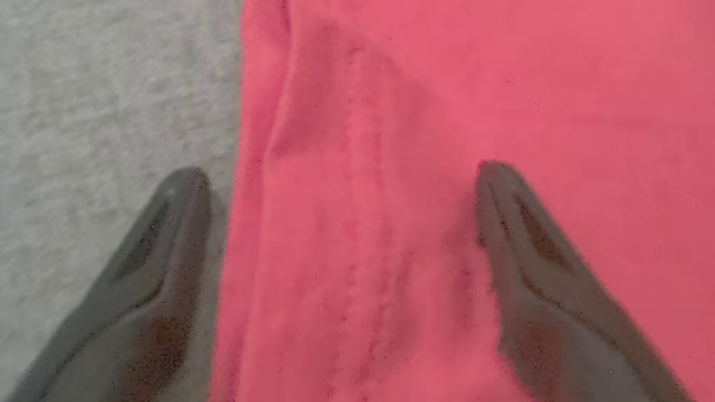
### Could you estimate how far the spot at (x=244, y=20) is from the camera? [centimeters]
11.3

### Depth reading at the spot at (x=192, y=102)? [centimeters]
10.9

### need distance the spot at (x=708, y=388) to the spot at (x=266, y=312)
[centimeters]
6.2

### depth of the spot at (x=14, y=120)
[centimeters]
10.1

